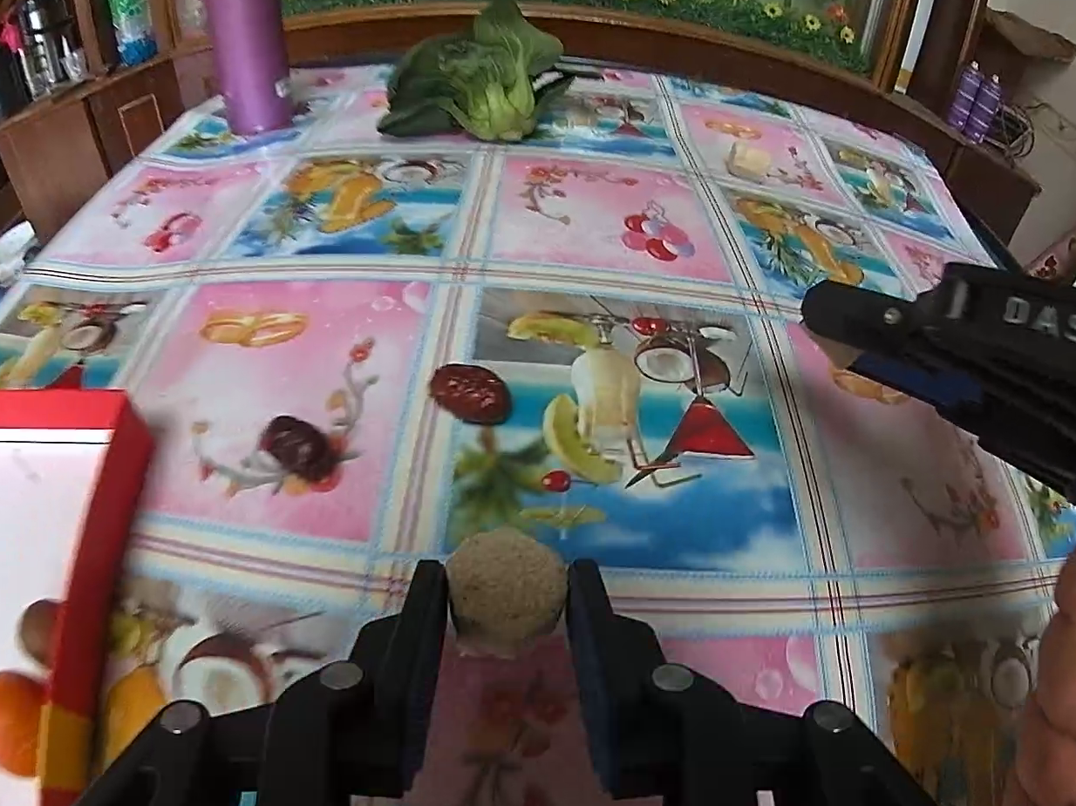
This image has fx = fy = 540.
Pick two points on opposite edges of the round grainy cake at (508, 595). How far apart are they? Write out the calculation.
Real span ~ 2.9 cm
Edge pixels: (501, 528), (516, 655)
Apparent span = sqrt((516 - 501)**2 + (655 - 528)**2) = 128 px
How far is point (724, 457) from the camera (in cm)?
18.5
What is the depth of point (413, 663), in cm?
8.3
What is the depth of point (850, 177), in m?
0.36
